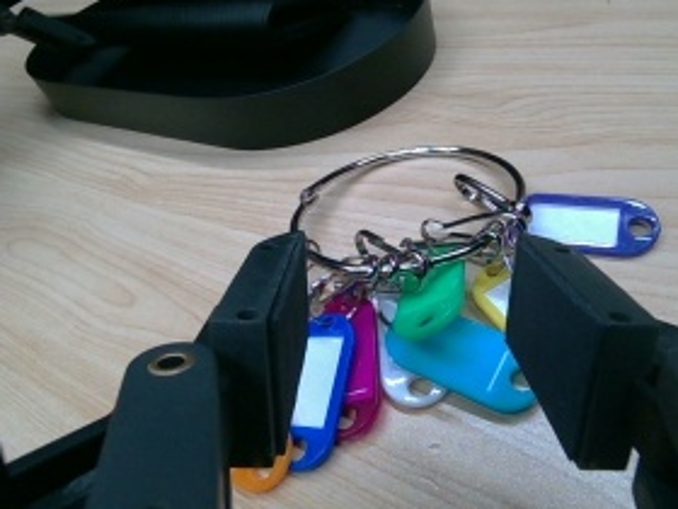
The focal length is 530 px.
- Give the depth of point 219,413 relative to the camera. Measure in cm. A rough figure will do.
= 6
- Compute the depth of point 415,490 in camera coordinates. Measure in cm. A rough figure will do.
= 13
- What's the distance to point 64,253 from the camera position in cm? A rough figure will do.
= 25
- Need to know if point 6,112 is further from the camera than point 231,107. True or false?
= True
- Does the camera see point 676,461 from a shorter distance than point 577,182? True or false?
= True
